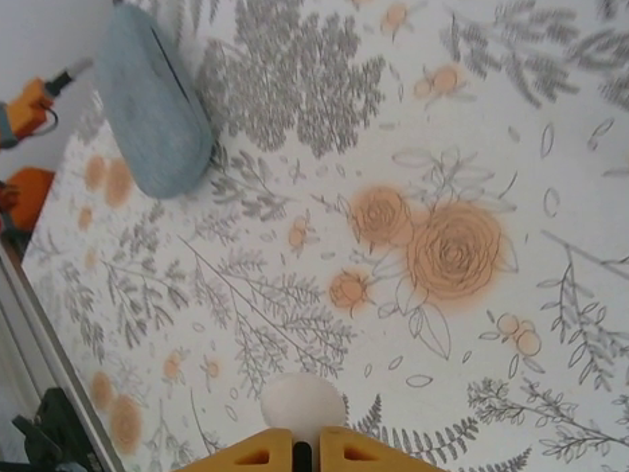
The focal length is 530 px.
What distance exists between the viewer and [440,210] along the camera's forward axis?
0.235 meters

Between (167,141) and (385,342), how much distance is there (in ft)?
0.583

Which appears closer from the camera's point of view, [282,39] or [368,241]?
[368,241]

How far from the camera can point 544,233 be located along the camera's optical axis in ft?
0.674

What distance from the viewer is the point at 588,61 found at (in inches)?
8.07

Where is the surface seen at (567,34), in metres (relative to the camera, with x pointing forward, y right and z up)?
(0.211, 0.099, 0.078)

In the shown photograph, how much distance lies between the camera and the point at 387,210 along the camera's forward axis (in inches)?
9.93

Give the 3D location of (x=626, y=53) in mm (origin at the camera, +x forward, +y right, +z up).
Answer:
(197, 114, 66)

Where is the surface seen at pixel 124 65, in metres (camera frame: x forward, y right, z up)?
(0.354, -0.126, 0.113)

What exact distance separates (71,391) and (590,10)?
0.426 metres

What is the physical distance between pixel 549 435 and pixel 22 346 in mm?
468

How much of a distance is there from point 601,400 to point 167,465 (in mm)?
259

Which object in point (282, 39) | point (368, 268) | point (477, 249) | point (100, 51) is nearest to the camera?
point (477, 249)

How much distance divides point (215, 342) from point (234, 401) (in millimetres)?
38

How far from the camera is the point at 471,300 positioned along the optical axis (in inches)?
8.66

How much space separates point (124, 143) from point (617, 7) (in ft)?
0.913

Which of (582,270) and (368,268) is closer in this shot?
(582,270)

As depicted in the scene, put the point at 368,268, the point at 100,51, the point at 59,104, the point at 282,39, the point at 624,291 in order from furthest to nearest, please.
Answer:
the point at 59,104
the point at 100,51
the point at 282,39
the point at 368,268
the point at 624,291

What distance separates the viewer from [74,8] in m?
0.499

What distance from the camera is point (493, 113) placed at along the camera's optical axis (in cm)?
22.6

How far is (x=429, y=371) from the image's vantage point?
22.7 cm

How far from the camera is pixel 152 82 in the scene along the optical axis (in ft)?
1.095
